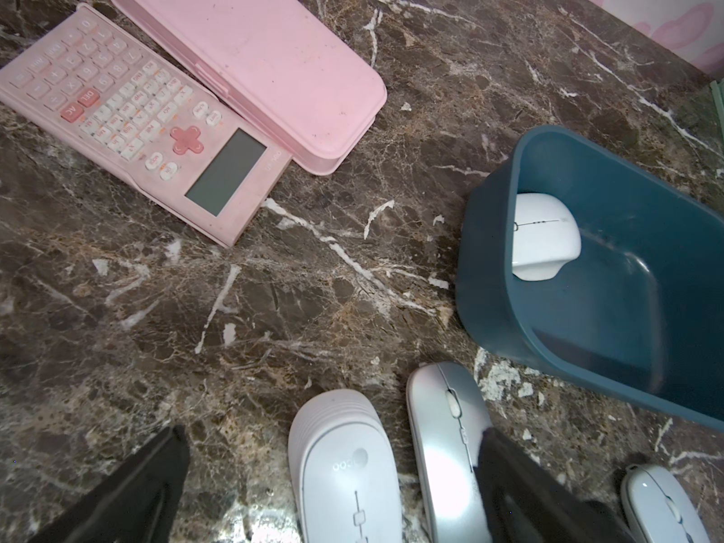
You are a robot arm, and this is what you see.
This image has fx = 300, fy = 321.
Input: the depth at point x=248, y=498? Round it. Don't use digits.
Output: seventeen centimetres
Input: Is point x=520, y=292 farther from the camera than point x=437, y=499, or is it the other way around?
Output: point x=520, y=292
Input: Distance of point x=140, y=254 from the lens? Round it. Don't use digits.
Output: seventeen centimetres
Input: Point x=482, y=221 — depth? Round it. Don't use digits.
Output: twenty-three centimetres
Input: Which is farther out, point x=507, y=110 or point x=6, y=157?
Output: point x=507, y=110
